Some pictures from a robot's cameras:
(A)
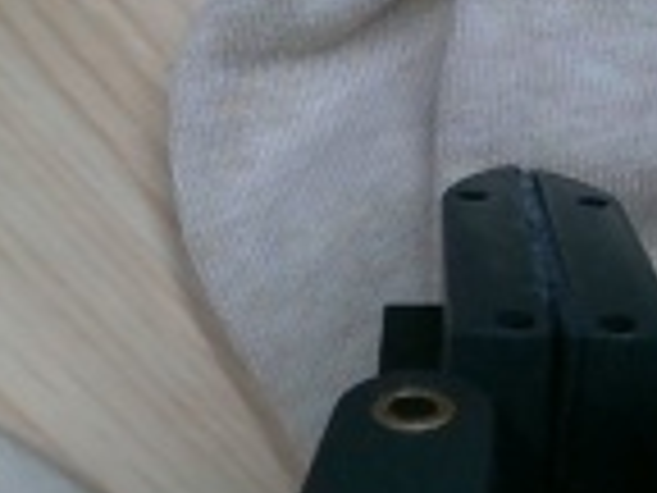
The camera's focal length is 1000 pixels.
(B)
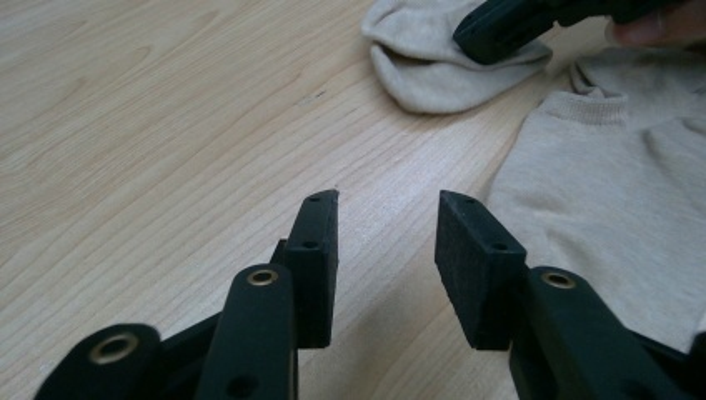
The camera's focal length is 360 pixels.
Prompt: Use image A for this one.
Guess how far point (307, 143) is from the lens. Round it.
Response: Estimated at 11 centimeters.

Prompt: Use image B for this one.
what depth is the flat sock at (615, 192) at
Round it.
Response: 15 centimeters or so.

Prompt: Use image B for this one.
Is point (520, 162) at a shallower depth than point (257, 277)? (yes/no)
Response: no

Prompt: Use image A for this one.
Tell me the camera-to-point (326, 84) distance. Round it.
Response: About 11 centimeters from the camera.

